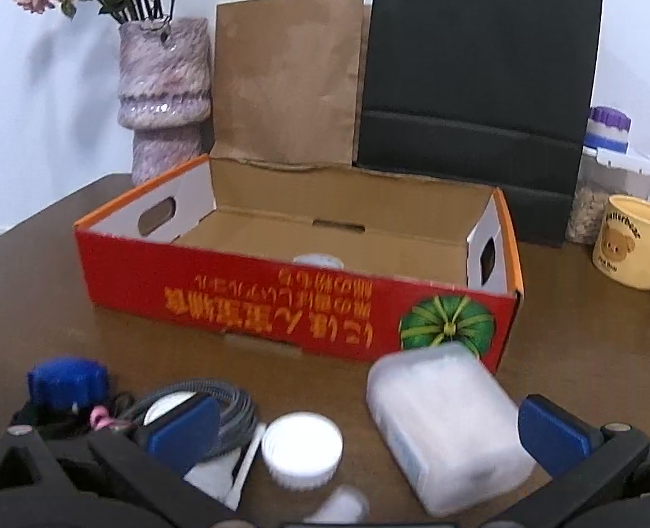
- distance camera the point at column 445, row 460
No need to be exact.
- 191 millimetres.
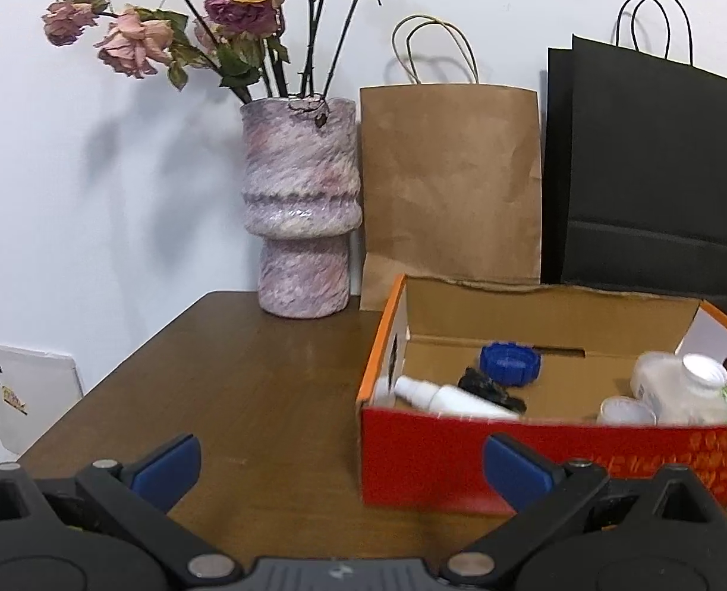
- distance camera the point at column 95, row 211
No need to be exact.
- 615 millimetres.
